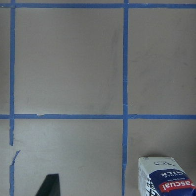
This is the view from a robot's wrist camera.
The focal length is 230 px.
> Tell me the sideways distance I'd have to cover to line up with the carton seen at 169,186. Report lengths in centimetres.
right 7.3
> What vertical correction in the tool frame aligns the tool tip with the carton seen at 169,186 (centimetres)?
down 9.2
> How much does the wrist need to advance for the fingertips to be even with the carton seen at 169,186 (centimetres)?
16.8
